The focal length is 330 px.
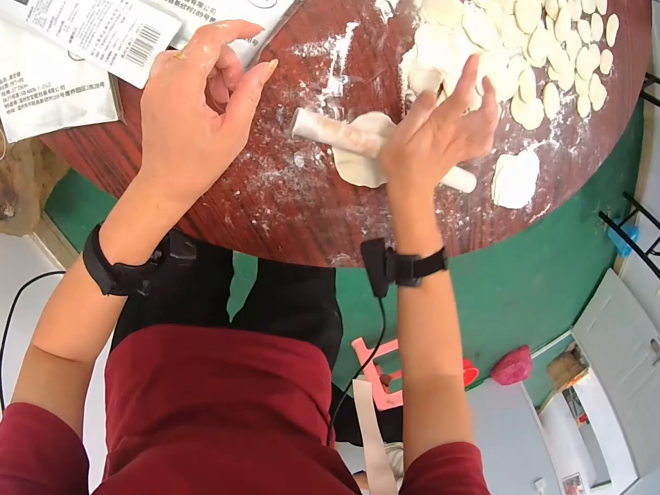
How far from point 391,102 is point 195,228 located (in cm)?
29.8

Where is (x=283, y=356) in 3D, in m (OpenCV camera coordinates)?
(-0.062, 0.153, 0.437)

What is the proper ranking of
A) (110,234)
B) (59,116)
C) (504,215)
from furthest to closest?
(504,215), (59,116), (110,234)

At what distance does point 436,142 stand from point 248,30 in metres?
0.211

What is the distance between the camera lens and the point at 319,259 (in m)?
0.482

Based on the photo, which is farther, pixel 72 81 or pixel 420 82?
pixel 420 82

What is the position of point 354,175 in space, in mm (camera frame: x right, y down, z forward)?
(31, -87, 394)

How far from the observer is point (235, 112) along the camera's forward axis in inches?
8.16

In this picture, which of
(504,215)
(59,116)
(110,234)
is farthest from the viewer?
(504,215)

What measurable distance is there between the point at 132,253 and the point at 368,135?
264mm

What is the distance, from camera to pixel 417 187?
1.096 feet

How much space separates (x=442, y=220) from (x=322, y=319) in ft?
0.806

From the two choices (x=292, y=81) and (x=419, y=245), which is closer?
(x=292, y=81)

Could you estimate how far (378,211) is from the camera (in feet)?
1.448

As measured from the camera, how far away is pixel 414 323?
34.7cm

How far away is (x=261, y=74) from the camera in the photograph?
206mm

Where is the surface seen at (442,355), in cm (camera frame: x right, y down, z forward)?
(12.5, 11.6, 32.7)

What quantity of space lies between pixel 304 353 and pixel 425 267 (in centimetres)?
23.3

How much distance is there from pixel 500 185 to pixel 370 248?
0.247 m

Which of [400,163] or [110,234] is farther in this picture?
[400,163]

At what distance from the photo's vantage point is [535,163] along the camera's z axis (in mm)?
441

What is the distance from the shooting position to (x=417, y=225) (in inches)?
13.53

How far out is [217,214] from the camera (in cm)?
40.3
